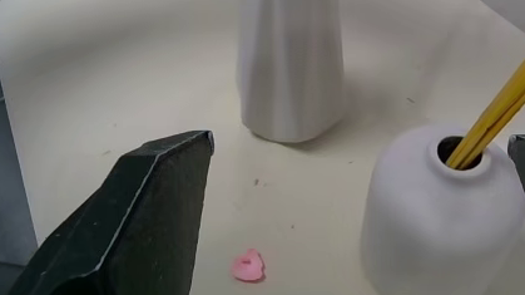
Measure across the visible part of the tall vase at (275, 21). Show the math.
True size ≈ 5.6 cm
Edge pixels: (241, 23), (339, 20)
Size in pixels = sqrt((339 - 241)^2 + (23 - 20)^2) = 98 px
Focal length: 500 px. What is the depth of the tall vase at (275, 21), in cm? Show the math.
Depth = focal length * true size / size in pixels = 500 * 5.6 / 98 = 28.6 cm
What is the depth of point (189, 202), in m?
0.090
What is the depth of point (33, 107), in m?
0.342
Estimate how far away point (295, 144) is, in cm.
32.7
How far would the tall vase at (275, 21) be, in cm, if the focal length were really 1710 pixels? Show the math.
Depth = focal length * true size / size in pixels = 1710 * 5.6 / 98 = 97.7 cm
